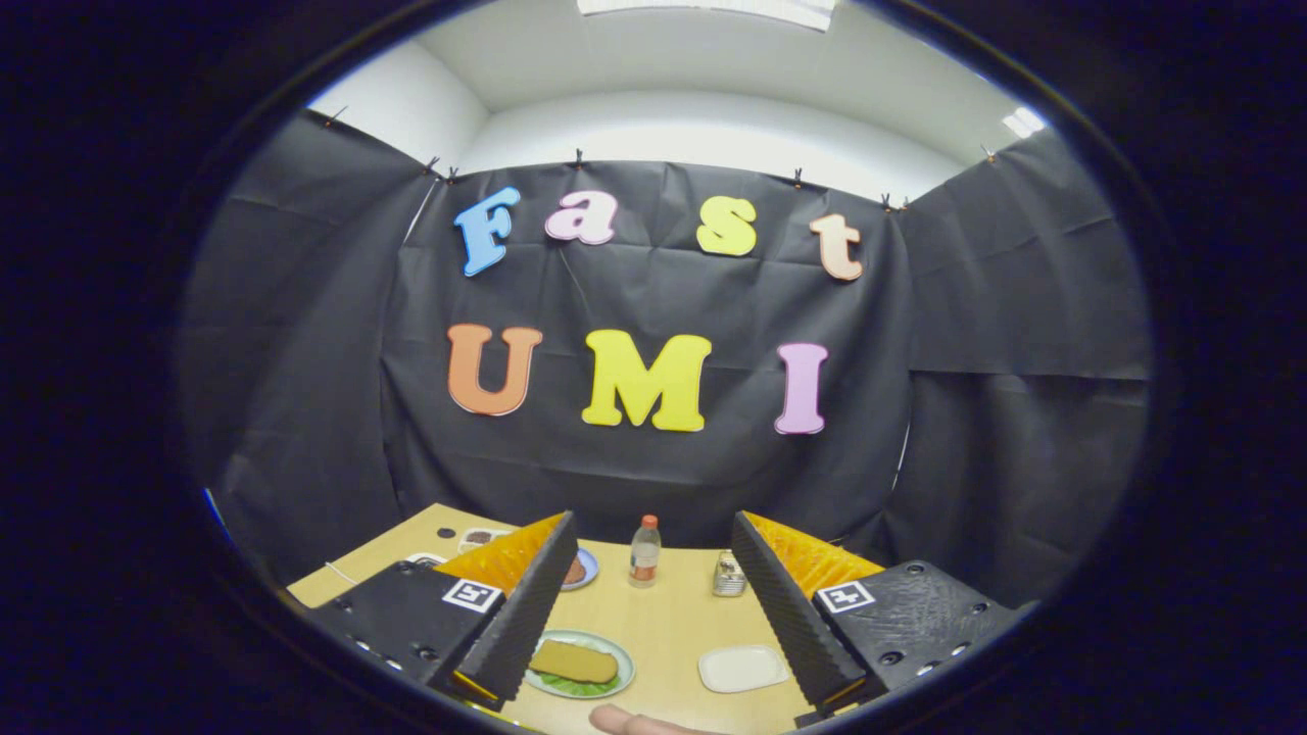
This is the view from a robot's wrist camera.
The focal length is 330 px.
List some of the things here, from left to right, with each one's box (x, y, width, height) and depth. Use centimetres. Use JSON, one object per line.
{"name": "orange foam letter", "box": [447, 324, 96, 91], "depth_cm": 89.1}
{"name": "blue foam letter", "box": [454, 186, 67, 91], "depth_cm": 88.1}
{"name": "pink foam letter", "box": [545, 191, 73, 54], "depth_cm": 91.2}
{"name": "yellow foam letter", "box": [582, 330, 130, 102], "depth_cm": 93.9}
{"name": "clear plastic bottle", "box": [628, 514, 33, 74], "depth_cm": 58.8}
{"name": "yellow foam letter", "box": [696, 196, 61, 60], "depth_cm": 92.6}
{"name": "small metallic container", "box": [713, 551, 33, 45], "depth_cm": 57.8}
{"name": "pink foam letter", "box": [774, 343, 54, 91], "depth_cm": 92.3}

